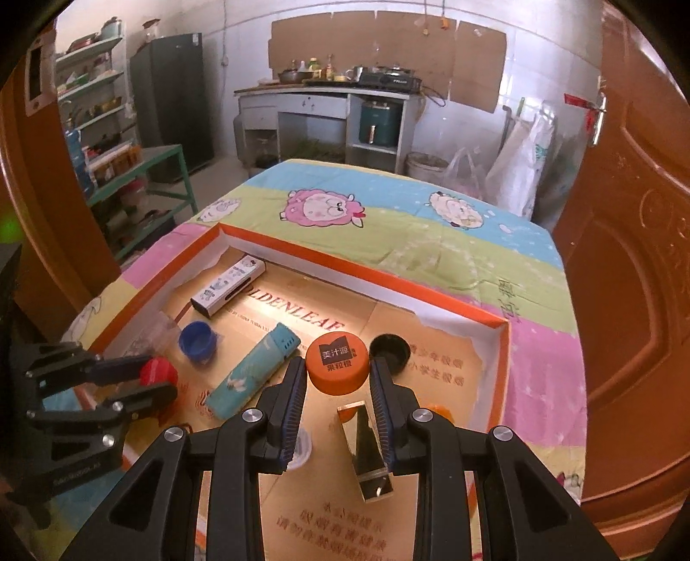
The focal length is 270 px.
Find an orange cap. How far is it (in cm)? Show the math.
Position in the image: (337, 366)
Endpoints: (305, 363), (369, 363)
Apparent size = 369 - 305 = 64 px
True size ≈ 2.9 cm
Depth = focal length · true size / apparent size = 270 · 2.9 / 64 = 12.2 cm
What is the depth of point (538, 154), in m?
0.818
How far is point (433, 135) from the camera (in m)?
1.518
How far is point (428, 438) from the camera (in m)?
0.070
